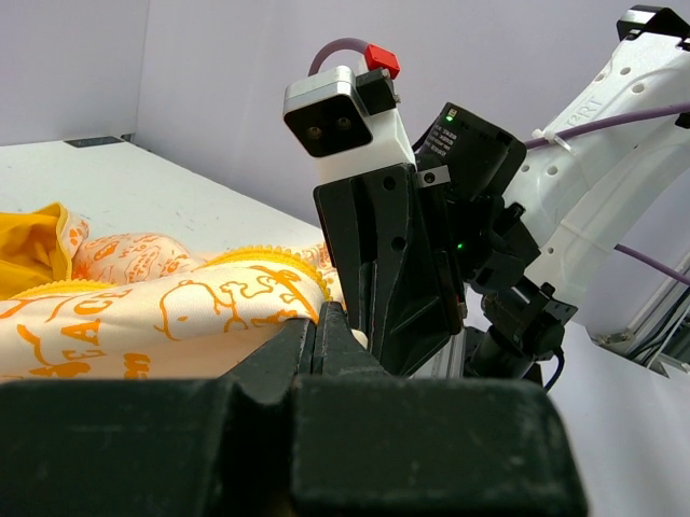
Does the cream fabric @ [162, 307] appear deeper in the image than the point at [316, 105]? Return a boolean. false
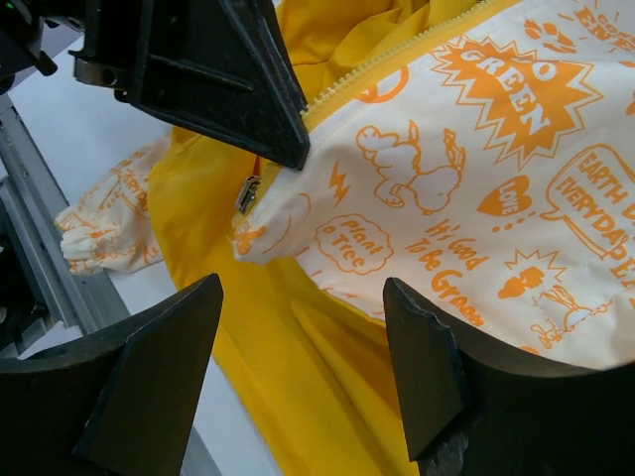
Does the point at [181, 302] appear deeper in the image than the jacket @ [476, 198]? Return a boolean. false
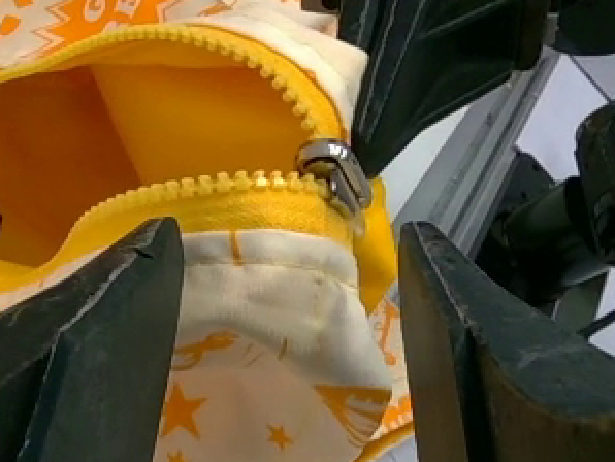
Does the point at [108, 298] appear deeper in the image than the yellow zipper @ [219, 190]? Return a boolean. false
